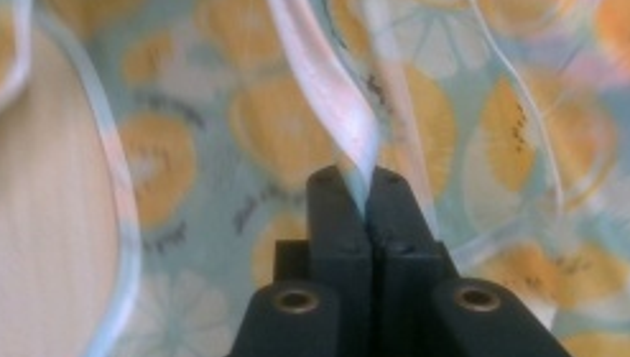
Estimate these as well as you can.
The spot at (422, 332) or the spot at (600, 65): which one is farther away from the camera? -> Looks like the spot at (600, 65).
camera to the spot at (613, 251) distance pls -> 169 millimeters, roughly.
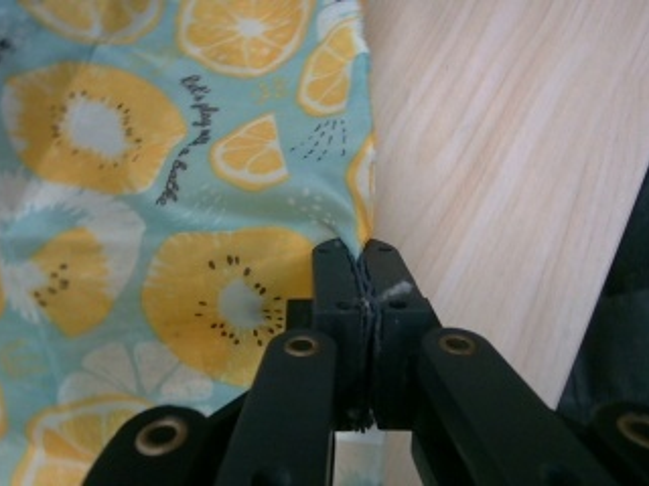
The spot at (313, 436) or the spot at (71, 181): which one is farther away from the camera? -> Looks like the spot at (71, 181).
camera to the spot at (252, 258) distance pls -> 129 millimeters, roughly.
